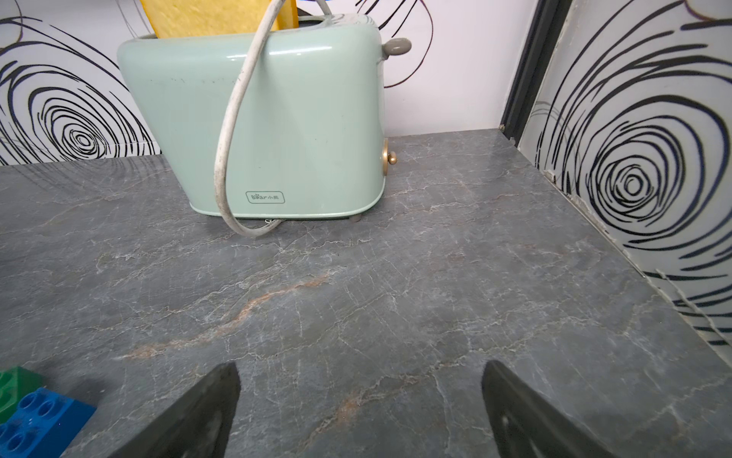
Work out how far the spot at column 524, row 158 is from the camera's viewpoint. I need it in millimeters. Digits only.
372
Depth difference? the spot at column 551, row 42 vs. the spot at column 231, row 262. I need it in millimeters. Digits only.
104
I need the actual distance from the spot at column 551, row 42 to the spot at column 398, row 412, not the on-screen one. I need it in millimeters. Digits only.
480
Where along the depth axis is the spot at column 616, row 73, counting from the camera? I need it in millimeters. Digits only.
292
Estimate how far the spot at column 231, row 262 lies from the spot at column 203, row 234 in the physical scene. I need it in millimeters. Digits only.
64
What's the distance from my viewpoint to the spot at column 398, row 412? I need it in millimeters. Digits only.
165
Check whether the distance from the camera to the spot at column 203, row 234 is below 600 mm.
Yes
